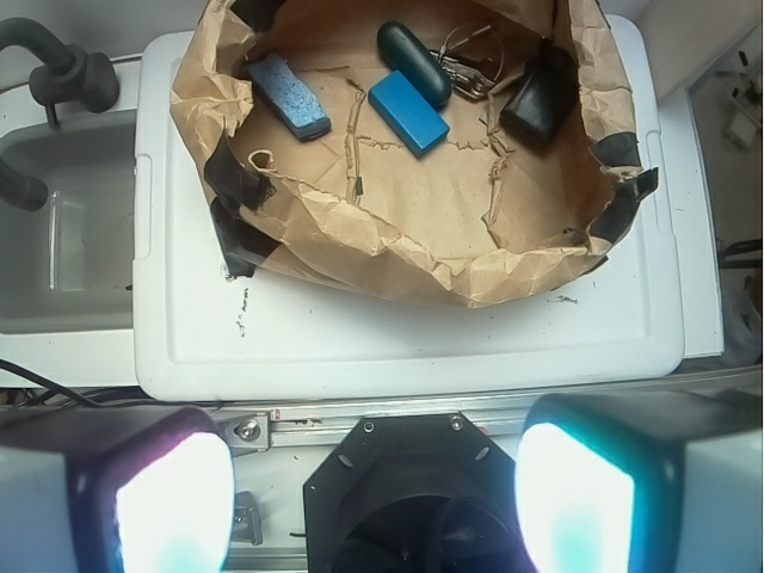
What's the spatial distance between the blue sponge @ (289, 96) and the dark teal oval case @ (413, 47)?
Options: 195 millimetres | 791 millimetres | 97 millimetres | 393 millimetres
97 millimetres
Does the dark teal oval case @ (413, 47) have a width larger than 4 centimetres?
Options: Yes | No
No
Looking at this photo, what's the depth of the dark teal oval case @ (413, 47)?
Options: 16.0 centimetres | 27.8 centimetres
27.8 centimetres
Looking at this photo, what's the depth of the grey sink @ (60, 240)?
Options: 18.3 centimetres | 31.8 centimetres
31.8 centimetres
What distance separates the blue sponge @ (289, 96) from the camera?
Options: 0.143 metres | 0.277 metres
0.277 metres
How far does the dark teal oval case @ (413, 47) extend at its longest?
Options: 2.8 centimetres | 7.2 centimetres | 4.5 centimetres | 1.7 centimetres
7.2 centimetres
